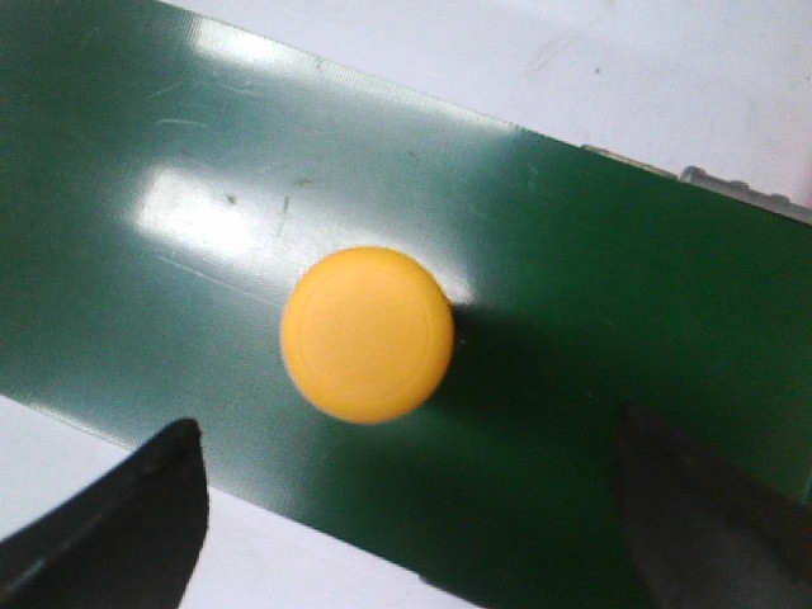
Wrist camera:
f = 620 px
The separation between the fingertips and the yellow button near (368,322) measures 3 centimeters.
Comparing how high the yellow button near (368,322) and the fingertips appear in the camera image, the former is higher.
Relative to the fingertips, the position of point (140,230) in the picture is higher.
